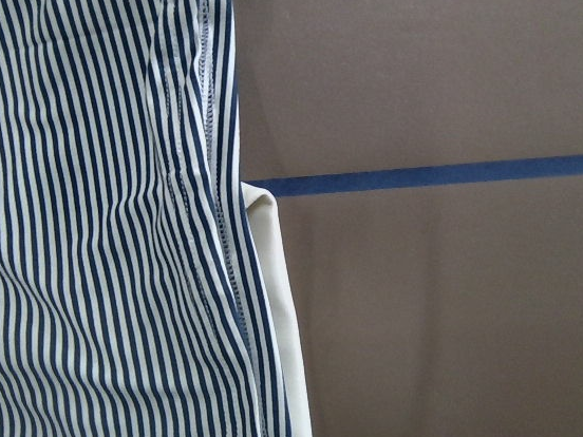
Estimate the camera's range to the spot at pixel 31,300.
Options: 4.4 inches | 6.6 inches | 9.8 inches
9.8 inches
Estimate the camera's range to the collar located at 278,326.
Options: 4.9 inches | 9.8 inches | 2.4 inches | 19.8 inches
9.8 inches
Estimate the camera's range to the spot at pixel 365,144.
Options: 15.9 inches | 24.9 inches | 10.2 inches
10.2 inches
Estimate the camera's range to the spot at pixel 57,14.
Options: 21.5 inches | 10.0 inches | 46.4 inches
10.0 inches
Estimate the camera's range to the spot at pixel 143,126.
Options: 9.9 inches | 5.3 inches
9.9 inches
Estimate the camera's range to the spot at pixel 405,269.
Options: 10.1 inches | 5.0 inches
10.1 inches
